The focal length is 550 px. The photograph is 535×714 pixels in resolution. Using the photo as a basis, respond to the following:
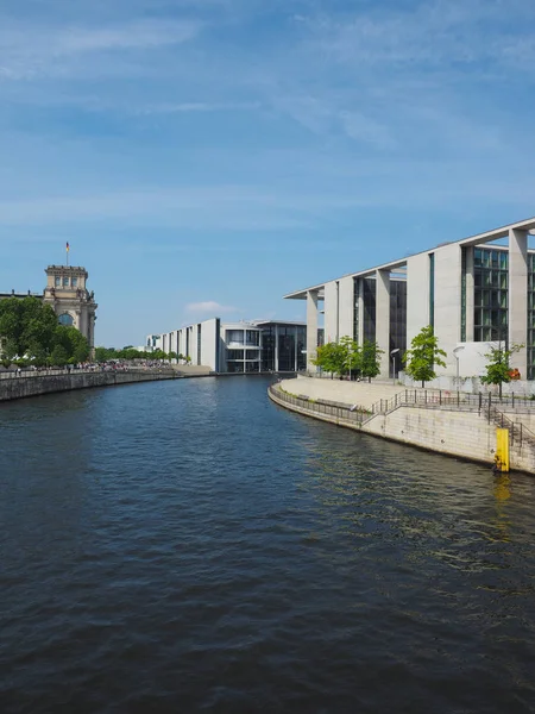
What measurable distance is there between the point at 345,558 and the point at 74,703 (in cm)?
1207

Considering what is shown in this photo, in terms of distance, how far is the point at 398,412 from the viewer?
168ft

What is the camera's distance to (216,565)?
21.4 metres

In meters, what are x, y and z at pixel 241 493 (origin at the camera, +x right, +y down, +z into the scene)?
(-1.52, 8.07, 32.72)

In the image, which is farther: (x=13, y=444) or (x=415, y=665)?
(x=13, y=444)

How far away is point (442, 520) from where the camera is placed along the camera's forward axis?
27438 millimetres

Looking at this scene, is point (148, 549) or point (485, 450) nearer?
point (148, 549)

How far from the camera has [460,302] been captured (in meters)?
77.2

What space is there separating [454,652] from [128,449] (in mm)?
36283

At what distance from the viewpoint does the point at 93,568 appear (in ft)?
69.3

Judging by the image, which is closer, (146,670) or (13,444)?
(146,670)

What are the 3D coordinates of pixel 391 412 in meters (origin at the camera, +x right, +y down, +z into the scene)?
(11.84, 5.27, 52.56)

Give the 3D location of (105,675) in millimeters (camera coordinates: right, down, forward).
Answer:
(-4204, 8238, 14289)

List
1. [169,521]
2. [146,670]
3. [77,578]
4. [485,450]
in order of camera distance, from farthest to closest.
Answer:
[485,450]
[169,521]
[77,578]
[146,670]

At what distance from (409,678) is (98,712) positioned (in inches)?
308

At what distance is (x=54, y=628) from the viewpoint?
1653 centimetres

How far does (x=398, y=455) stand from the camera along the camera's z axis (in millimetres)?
45094

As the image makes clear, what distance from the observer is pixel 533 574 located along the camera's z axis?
21109 mm

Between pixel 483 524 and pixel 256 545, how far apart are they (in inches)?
453

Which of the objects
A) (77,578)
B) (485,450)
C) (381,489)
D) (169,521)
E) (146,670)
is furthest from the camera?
(485,450)

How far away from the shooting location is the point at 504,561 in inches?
881

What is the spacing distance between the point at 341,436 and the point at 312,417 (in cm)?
1717

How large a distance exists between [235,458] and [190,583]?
2431 cm
